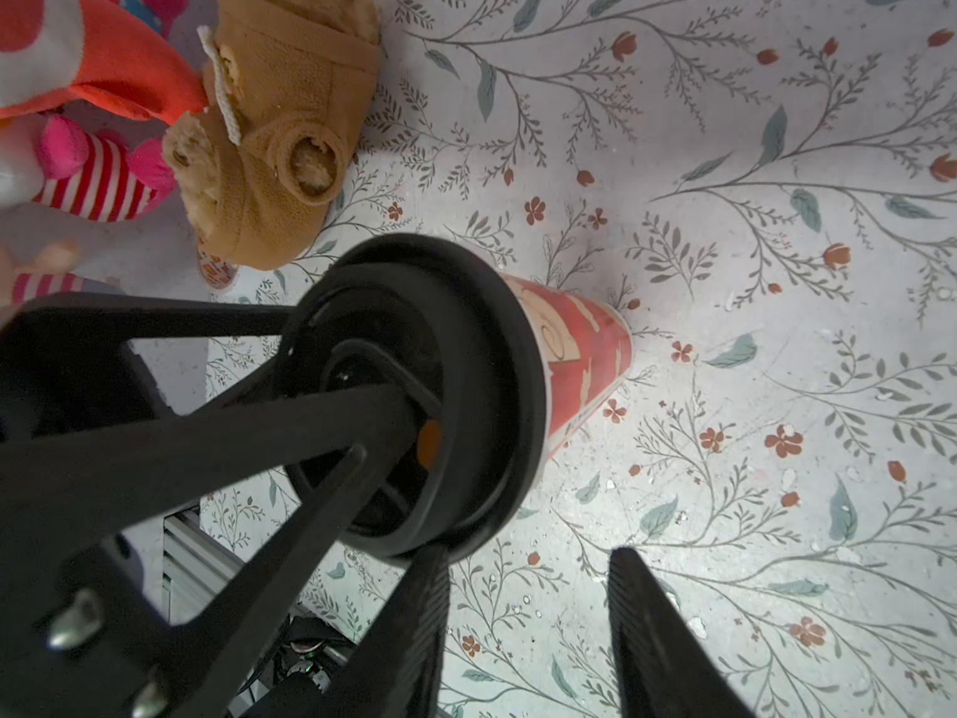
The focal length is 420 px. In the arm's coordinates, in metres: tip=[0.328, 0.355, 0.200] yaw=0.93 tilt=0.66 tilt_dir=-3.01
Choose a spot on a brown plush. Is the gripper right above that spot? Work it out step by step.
Brown plush: at (299, 20)
Going straight down, the gripper lands at: (674, 421)
Offset right in the picture ≈ -0.221 m
Offset up in the picture ≈ 0.239 m
Picture right, in the arm's axes = (cos(yaw), sin(yaw)) = (cos(0.93), sin(0.93)) = (0.598, 0.802)
Picture up, in the arm's axes = (-sin(yaw), cos(yaw)) = (-0.802, 0.598)
Move = offset right × picture right + offset up × picture up = -0.221 × (0.598, 0.802) + 0.239 × (-0.802, 0.598) = (-0.324, -0.034) m
New position = tip + move = (0.328, 0.355) + (-0.324, -0.034) = (0.004, 0.321) m
Length of the move = √((-0.324)² + (-0.034)²) = 0.326 m
Lined up (within 0.02 m)? 0.326 ≥ 0.02, so no
